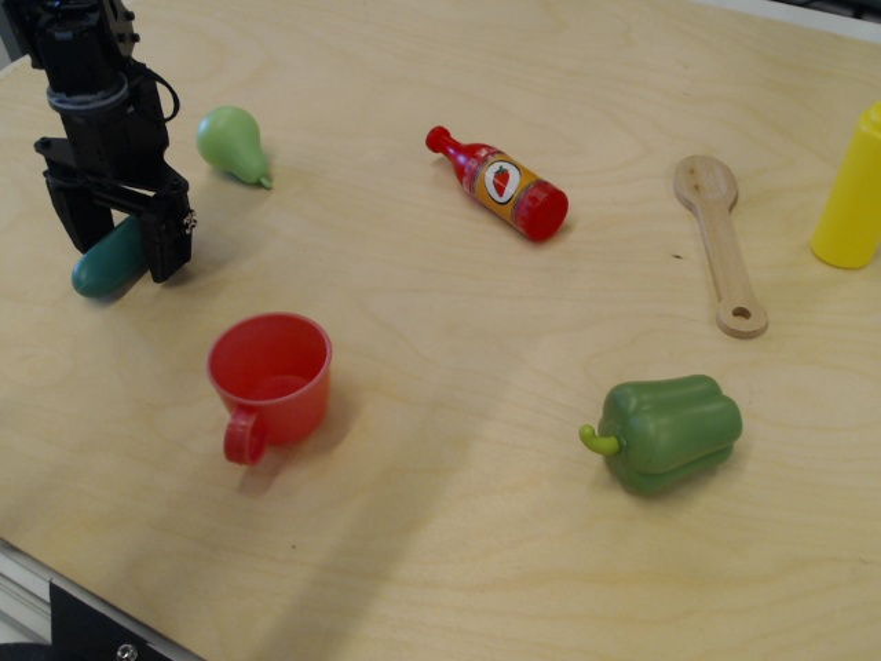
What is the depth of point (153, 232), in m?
0.455
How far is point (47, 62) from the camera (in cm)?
40.5
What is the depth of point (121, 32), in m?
0.417
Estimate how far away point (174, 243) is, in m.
0.484
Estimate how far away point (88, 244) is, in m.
0.504
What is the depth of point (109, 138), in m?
0.434
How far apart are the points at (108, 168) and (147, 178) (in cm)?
2.0
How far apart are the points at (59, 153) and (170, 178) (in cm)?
6.9
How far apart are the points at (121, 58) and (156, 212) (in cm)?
8.0
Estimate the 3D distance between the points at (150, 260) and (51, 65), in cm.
11.5
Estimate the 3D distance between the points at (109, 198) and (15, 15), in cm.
10.9
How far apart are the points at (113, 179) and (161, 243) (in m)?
0.041
